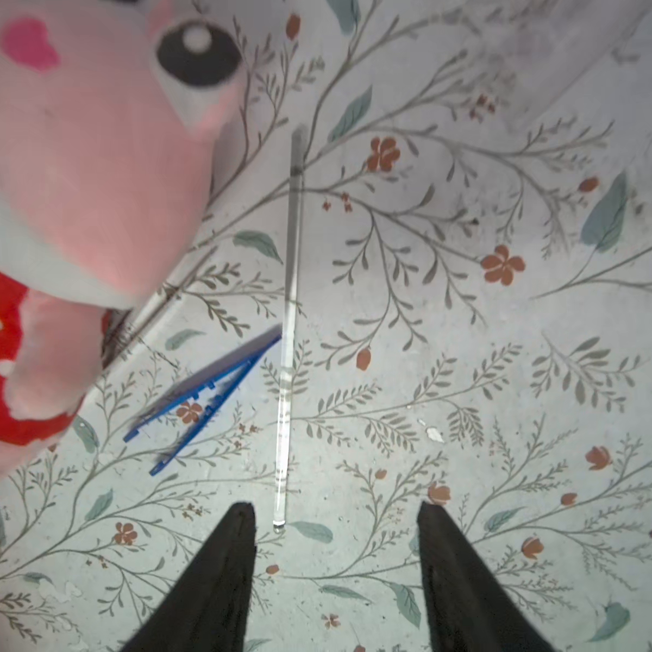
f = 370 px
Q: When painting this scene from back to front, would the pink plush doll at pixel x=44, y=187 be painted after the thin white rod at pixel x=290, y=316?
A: yes
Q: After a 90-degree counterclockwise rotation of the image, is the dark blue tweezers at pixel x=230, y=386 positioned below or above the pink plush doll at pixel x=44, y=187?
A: above
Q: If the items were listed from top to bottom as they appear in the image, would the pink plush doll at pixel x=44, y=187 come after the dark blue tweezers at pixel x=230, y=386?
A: no
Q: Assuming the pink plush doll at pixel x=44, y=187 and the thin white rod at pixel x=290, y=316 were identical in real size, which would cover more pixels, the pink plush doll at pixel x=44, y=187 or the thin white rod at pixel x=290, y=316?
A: the pink plush doll
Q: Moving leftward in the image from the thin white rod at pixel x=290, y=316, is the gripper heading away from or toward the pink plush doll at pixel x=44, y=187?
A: toward
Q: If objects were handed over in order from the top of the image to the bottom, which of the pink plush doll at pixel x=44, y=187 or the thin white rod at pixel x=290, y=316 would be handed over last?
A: the thin white rod
